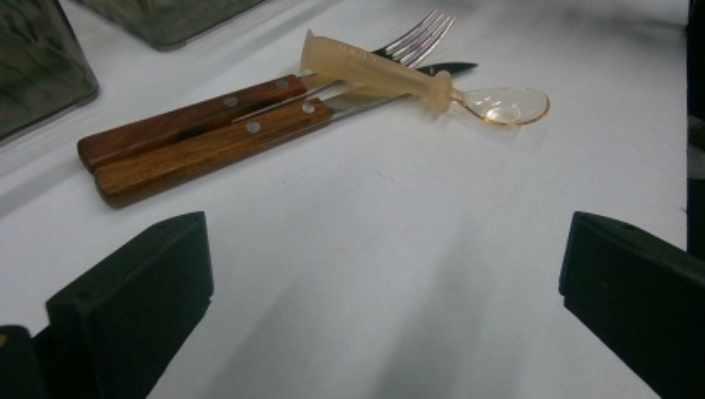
1. Which is farther from the spot the photo was taken from, pixel (547, 118) or pixel (468, 283)?
Pixel (547, 118) is farther.
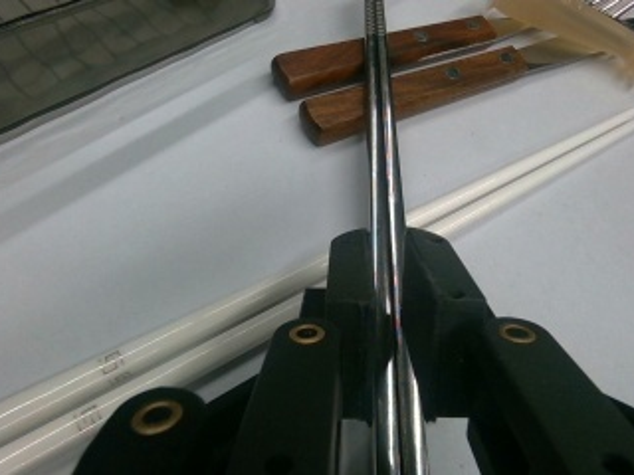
2. Which is farther from the spot the photo was taken from, pixel (533, 38) or pixel (385, 151)?
Pixel (533, 38) is farther.
